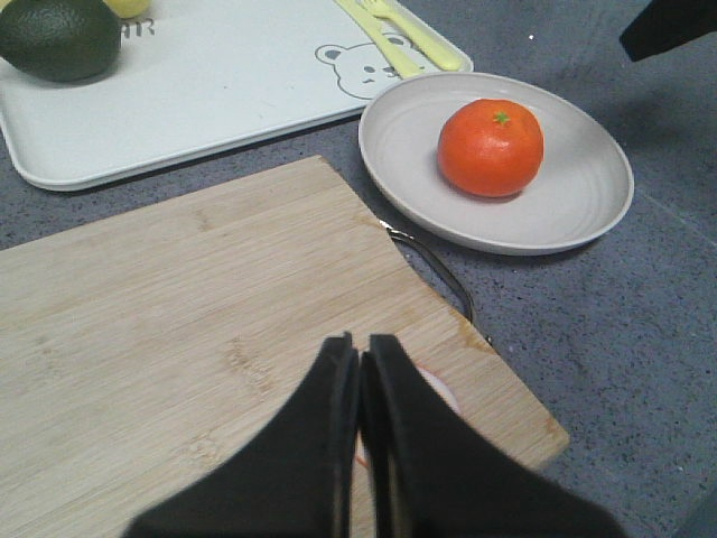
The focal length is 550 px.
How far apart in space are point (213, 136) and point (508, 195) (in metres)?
0.220

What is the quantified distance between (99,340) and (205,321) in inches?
1.98

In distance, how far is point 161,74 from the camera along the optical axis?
17.76 inches

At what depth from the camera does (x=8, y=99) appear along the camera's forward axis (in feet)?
1.336

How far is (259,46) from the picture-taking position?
500 millimetres

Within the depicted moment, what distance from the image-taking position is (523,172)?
14.47 inches

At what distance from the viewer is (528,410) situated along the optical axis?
268 millimetres

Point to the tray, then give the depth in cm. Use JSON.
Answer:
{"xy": [224, 91], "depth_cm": 44.5}

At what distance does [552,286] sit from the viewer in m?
0.347

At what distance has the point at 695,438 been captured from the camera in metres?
0.285

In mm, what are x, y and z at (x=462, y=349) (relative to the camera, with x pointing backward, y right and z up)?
(-288, 54, -55)

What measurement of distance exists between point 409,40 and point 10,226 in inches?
14.93

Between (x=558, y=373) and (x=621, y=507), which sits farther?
(x=558, y=373)

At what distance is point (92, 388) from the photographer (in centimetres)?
25.4

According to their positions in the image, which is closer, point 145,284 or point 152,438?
point 152,438

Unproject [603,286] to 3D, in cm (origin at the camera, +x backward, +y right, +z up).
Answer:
(-35.2, 15.5, -2.7)

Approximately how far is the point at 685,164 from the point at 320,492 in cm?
48.6

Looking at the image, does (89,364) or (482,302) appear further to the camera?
(482,302)
